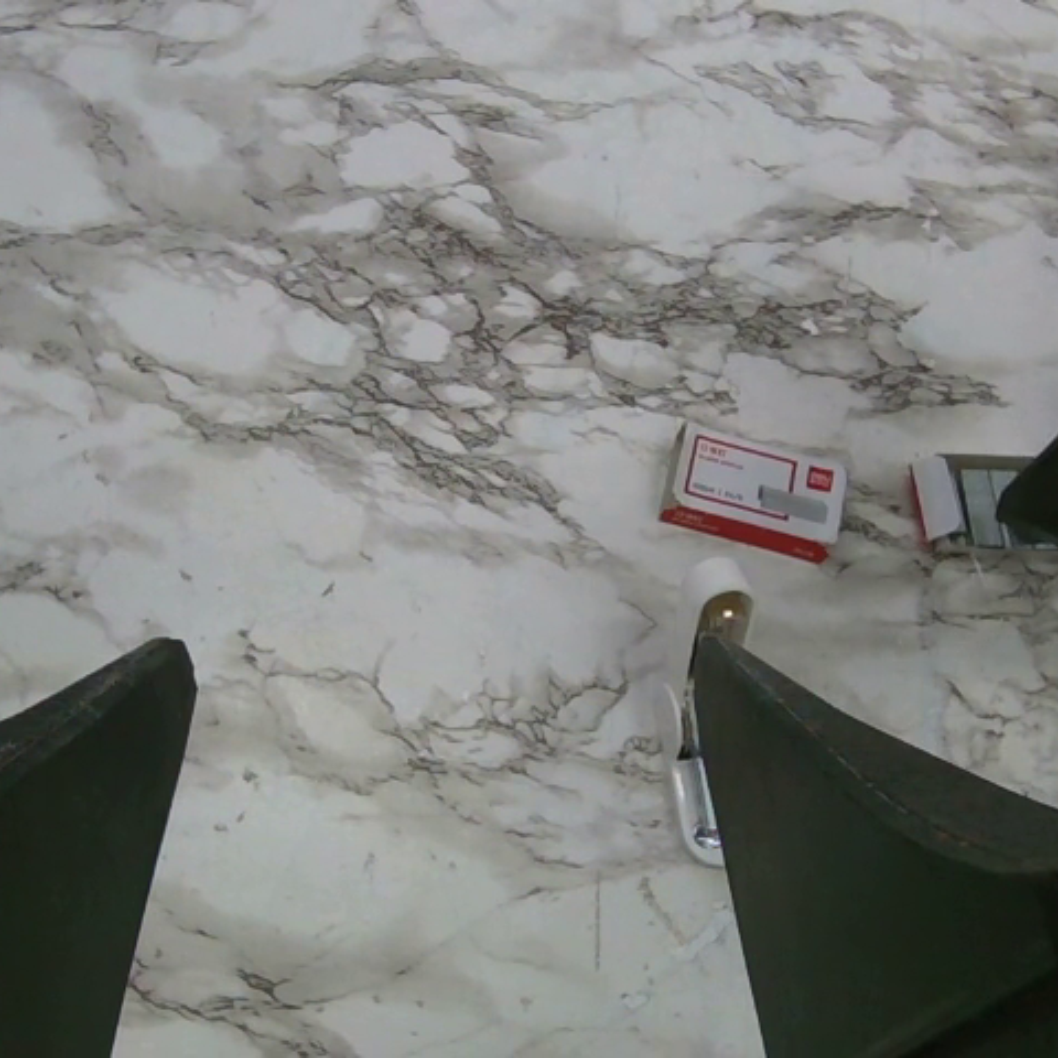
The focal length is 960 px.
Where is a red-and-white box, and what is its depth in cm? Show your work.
Position in the image: (754, 494)
Opposite edges: (669, 473), (840, 516)
Span in the image = √((840 - 669)² + (516 - 473)²) = 176 px
Real span ≈ 7.0 cm
Depth = focal length · real span / span in the image = 960 · 7.0 / 176 = 38.2 cm
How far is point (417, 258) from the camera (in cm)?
42.3
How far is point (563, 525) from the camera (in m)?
0.386
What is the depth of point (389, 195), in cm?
43.4
